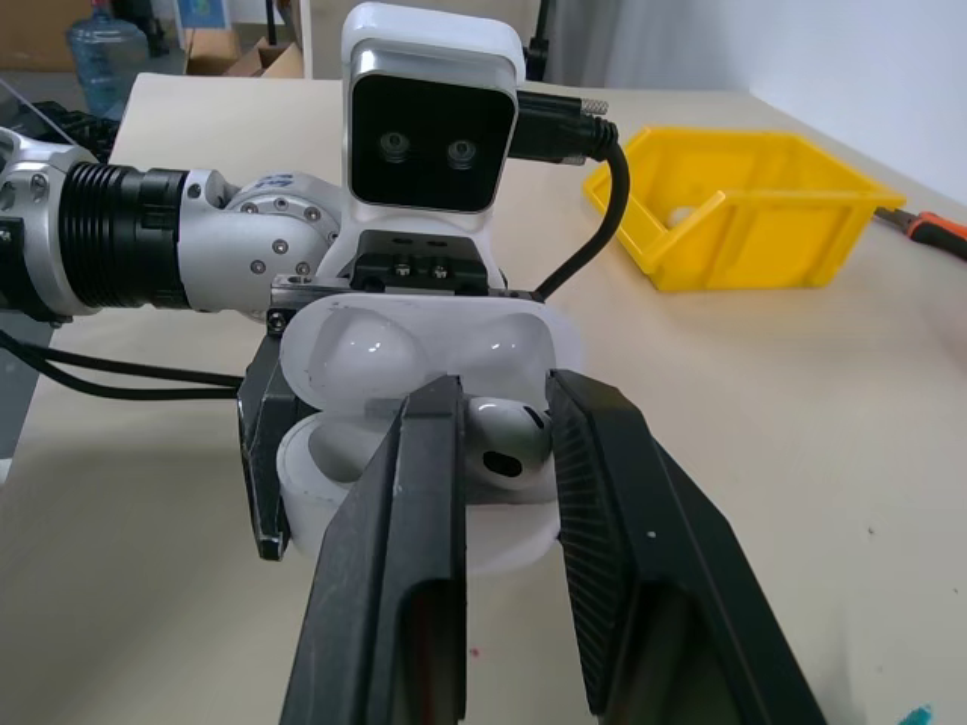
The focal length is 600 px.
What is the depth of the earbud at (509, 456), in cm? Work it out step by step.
True size ≈ 1.5 cm
Edges: (509, 401), (509, 488)
Size in pixels = 488 − 401 = 87 px
Distance = focal length × true size ÷ size in pixels = 600 × 1.5 ÷ 87 = 10.3 cm
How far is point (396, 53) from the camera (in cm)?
13.7
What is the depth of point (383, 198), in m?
0.162
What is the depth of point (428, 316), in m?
0.108
